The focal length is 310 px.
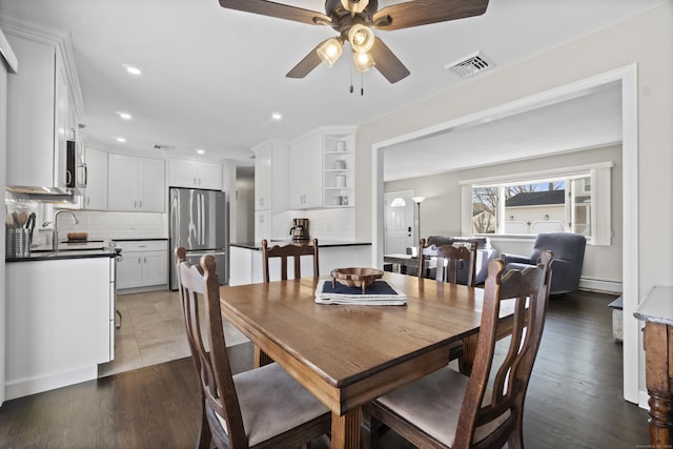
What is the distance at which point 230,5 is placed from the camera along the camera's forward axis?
57.0 inches

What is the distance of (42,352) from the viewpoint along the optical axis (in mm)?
2102

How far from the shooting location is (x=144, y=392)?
209cm

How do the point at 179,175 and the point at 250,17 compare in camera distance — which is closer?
the point at 250,17

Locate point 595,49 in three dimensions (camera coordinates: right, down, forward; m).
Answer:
(1.75, -1.18, 2.11)

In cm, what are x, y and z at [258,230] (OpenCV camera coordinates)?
(-134, 11, 537)

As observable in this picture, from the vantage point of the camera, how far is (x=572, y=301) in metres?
4.59

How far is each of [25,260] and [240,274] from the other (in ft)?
6.72

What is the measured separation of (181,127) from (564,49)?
4141 millimetres

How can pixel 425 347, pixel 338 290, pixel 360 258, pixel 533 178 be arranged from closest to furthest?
pixel 425 347
pixel 338 290
pixel 360 258
pixel 533 178

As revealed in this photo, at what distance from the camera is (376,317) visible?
1.22 meters

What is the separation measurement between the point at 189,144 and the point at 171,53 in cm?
285

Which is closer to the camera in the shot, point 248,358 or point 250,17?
point 250,17

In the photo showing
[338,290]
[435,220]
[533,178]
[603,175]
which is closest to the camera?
[338,290]

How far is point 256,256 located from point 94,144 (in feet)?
11.6

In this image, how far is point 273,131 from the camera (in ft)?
14.3

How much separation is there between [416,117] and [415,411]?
2.91 metres

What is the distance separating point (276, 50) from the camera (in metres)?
2.35

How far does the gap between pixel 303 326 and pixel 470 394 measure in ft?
1.83

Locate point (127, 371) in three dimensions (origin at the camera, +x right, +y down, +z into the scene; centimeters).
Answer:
(-158, 112, 238)

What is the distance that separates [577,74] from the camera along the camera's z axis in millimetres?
2188

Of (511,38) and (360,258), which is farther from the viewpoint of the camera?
(360,258)

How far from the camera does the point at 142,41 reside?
2211mm
